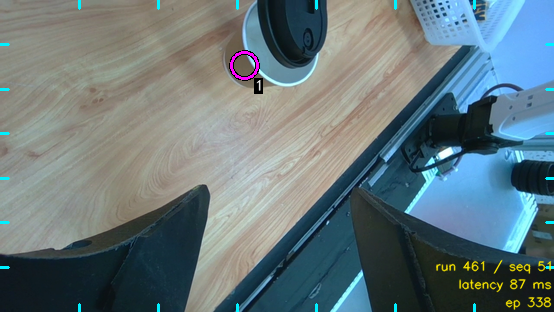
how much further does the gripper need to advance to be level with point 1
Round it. Around 17 cm.
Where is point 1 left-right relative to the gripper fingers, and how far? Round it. Left 4 cm.
